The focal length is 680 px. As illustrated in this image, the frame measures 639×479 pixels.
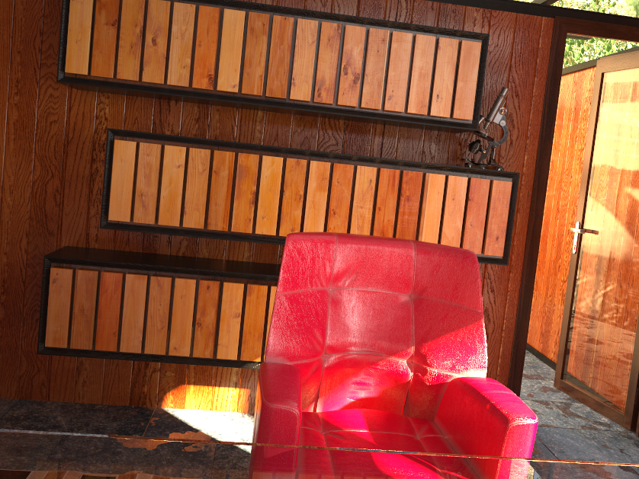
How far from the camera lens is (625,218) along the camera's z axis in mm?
3462

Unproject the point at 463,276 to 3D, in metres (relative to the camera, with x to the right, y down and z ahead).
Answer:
(0.40, 0.10, 1.89)

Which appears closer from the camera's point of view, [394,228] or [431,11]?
[394,228]

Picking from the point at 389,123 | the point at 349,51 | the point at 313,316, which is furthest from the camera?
the point at 389,123

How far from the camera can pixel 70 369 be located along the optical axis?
118 inches

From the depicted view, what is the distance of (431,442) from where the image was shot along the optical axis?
5.75ft

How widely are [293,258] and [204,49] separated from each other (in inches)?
44.8

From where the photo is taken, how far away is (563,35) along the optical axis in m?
3.00

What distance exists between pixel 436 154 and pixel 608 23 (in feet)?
3.28

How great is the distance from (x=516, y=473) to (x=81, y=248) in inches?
86.5

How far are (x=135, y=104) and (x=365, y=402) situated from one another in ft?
5.39

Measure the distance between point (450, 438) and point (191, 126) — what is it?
177cm

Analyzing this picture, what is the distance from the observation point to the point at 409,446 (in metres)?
1.72

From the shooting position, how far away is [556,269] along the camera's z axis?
4.44 m

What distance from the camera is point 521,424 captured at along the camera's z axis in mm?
1449

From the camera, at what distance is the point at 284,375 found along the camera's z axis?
5.22 feet

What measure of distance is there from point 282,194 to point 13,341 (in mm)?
1351

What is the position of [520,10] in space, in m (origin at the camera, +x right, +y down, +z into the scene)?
(0.90, -1.03, 2.98)

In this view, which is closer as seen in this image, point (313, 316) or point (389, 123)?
point (313, 316)

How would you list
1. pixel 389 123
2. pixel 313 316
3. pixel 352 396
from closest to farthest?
pixel 313 316, pixel 352 396, pixel 389 123

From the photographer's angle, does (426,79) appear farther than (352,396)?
Yes

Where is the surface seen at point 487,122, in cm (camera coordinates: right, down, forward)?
(71, -50, 282)

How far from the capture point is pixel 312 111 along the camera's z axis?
105 inches
